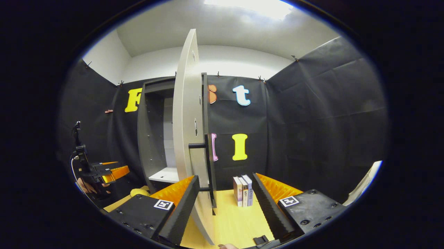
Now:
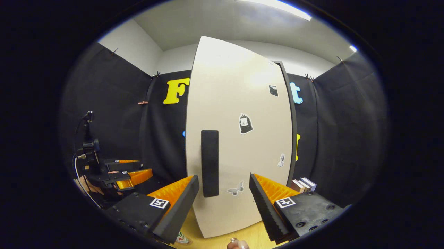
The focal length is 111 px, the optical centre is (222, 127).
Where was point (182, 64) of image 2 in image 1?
[142, 73]
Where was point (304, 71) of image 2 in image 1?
[259, 72]
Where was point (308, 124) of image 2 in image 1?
[256, 124]
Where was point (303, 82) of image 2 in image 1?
[254, 84]
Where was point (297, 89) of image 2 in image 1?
[246, 91]
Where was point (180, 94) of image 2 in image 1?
[138, 102]
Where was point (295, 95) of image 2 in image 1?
[241, 98]
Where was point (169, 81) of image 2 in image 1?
[130, 90]
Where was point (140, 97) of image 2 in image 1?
[107, 106]
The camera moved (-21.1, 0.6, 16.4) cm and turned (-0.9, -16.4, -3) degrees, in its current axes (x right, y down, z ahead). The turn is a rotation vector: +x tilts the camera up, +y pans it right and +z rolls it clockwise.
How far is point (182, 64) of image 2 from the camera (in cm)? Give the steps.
Match in image 1: (142, 73)
Lens distortion: too large to triangulate
Depth by eye ≈ 144.8 cm
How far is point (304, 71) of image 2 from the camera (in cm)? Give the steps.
Match in image 1: (259, 72)
Lens distortion: too large to triangulate
Depth by eye ≈ 129.3 cm
